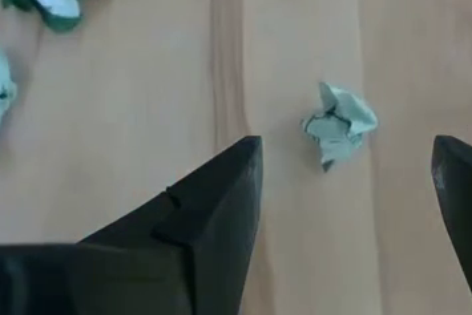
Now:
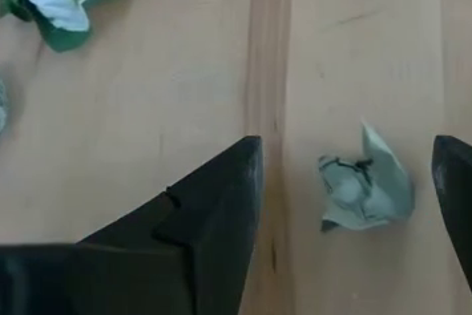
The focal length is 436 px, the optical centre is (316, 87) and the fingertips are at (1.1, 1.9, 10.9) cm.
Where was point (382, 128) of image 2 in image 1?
[326, 79]
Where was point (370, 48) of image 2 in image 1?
[305, 17]
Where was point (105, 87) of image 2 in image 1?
[99, 60]
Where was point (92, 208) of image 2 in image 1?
[98, 159]
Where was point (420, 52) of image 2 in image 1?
[343, 19]
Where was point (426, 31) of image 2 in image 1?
[346, 3]
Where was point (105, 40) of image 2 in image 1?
[94, 23]
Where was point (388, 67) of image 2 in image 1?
[320, 31]
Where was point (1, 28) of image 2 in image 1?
[5, 17]
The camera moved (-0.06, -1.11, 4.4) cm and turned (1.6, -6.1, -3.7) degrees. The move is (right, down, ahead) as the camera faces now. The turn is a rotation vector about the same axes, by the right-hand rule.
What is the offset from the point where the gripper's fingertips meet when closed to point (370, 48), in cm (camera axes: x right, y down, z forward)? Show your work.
Match in image 1: (305, 17)
Lens distortion: small
With the camera's turn undone = (305, 17) rotated by (-1.6, 6.1, 3.7) degrees = (356, 30)
Parallax in y = 30 − 48 = -18 px
Pixels from centre = 30 − 87 = -57 px
Depth = (focal length × move down − pixels from centre × move ahead) / parallax = (436 × (-1.11) − (-57) × 4.4) / (-18) = (-483.96 − (-250.8)) / (-18) = -233.16 / (-18) = 13.0 cm
Right of the camera = (x − centre x) × depth / focal length = (370 − 316) × 13.0 / 436 = 1.6 cm
Down from the camera = (y − centre y) × depth / focal length = (48 − 87) × 13.0 / 436 = -1.2 cm
Offset = (right, down, depth) − fingertips = (1.6, -1.2, 13.0) − (1.1, 1.9, 10.9) = (0.5, -3.1, 2.1) cm
Between the fingers? no
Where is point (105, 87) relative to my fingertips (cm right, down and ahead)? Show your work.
Match in image 1: (99, 60)
Lens distortion: small
With the camera's turn undone = (99, 60) rotated by (-1.6, 6.1, 3.7) degrees = (156, 61)
Parallax in x = 156 − 105 = 51 px
Pixels from centre = 156 − 316 = -160 px
Depth = (focal length × move right − pixels from centre × move ahead) / parallax = (436 × (-0.06) − (-160) × 4.4) / 51 = (-26.16 − (-704)) / 51 = 677.84 / 51 = 13.3 cm
Right of the camera = (x − centre x) × depth / focal length = (105 − 316) × 13.3 / 436 = -6.4 cm
Down from the camera = (y − centre y) × depth / focal length = (87 − 87) × 13.3 / 436 = 0.0 cm
Offset = (right, down, depth) − fingertips = (-6.4, 0.0, 13.3) − (1.1, 1.9, 10.9) = (-7.5, -1.9, 2.4) cm
Between the fingers? no
